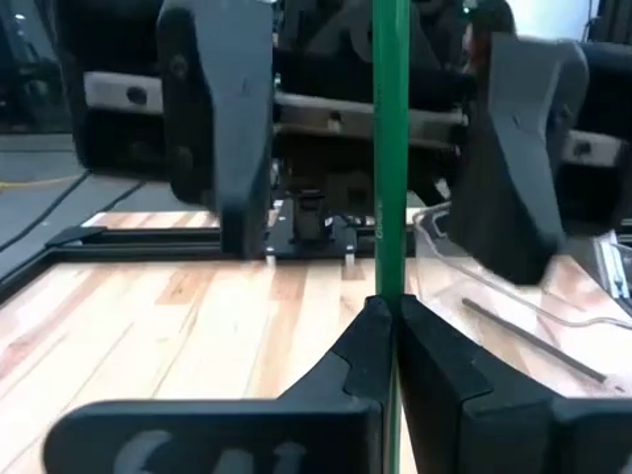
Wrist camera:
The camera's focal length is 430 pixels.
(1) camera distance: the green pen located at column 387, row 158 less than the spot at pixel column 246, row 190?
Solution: no
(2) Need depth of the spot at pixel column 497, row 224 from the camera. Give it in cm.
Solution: I'd say 8.4 cm.
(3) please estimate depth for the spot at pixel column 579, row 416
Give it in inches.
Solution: Close to 1.3 in.
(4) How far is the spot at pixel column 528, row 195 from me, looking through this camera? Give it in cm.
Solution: Somewhere near 7.3 cm.
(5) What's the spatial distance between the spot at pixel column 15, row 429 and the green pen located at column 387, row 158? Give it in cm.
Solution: Approximately 41.0 cm.
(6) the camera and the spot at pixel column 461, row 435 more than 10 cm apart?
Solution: no
